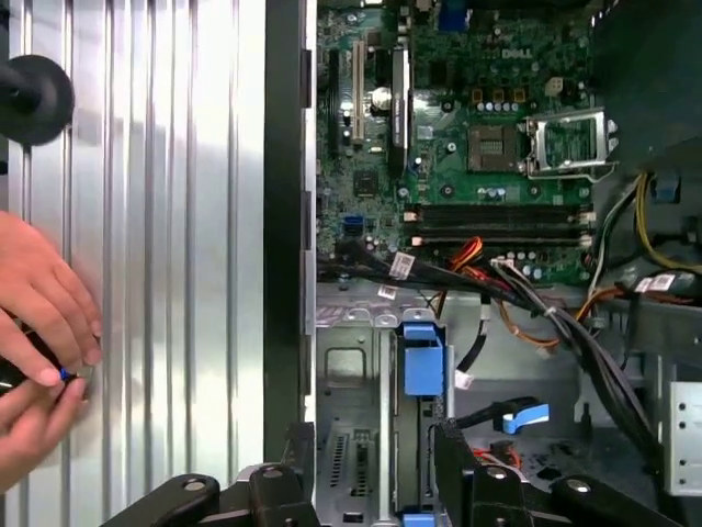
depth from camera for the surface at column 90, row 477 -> 40.3 centimetres
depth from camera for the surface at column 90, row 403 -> 40.4 centimetres
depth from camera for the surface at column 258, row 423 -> 39.8 centimetres
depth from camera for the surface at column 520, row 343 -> 39.2 centimetres
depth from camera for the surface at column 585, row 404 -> 33.2 centimetres
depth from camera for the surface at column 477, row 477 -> 10.8 centimetres
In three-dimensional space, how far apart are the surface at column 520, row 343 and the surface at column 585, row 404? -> 7.5 centimetres
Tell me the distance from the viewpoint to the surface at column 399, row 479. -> 24.3 centimetres
